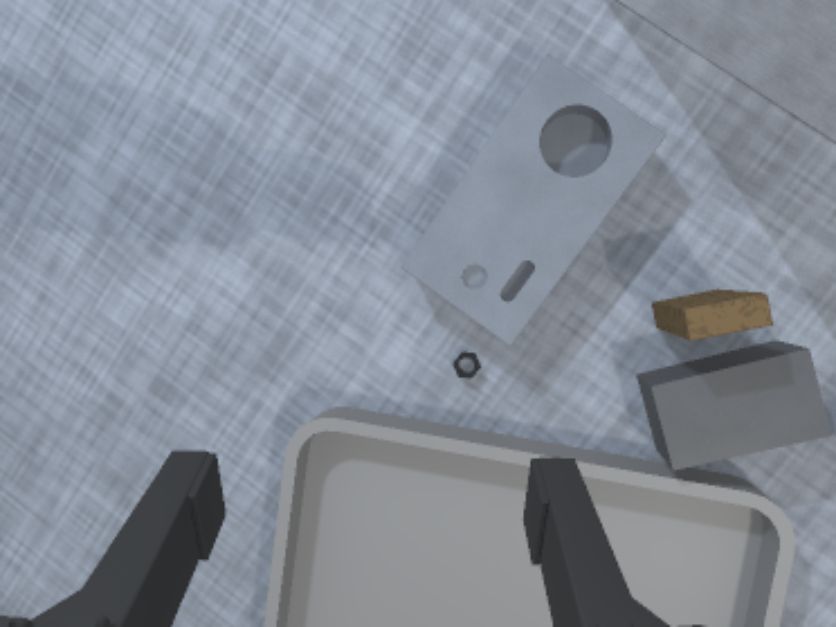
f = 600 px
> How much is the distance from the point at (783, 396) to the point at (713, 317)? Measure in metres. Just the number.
0.06
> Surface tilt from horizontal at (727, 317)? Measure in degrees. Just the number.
0
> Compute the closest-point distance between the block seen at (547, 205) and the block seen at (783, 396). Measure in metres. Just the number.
0.06
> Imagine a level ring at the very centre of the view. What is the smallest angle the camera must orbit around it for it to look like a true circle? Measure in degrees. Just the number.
10
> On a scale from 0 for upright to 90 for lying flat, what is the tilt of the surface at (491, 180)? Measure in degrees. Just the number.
90
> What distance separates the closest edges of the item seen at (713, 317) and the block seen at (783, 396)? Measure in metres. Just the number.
0.02
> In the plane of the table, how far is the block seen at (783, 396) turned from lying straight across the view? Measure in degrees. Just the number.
16
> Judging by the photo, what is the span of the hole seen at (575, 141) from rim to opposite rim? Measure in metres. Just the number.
0.03
